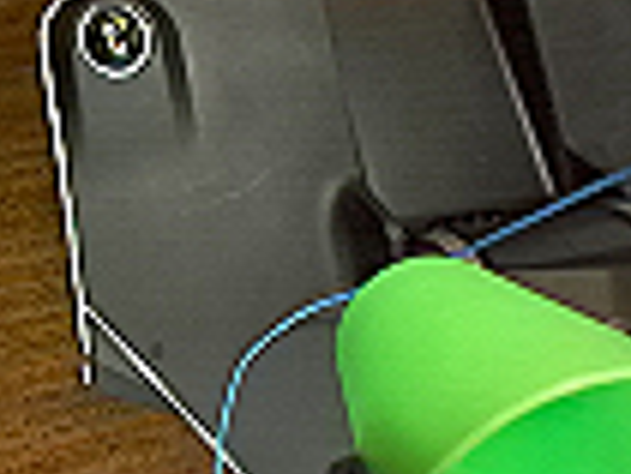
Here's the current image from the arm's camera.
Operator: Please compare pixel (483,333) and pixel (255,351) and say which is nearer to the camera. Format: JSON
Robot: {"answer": "pixel (483,333)"}
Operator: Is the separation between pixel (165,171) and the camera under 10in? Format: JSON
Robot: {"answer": false}
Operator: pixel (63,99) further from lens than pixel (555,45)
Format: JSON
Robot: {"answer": false}
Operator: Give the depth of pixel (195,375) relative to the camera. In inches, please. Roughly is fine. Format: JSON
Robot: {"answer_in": 15}
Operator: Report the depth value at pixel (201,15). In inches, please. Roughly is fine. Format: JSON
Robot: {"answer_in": 17}
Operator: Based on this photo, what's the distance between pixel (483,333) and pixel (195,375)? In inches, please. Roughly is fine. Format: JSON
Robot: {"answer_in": 12}
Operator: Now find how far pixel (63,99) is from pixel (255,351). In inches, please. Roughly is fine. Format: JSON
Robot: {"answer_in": 9}
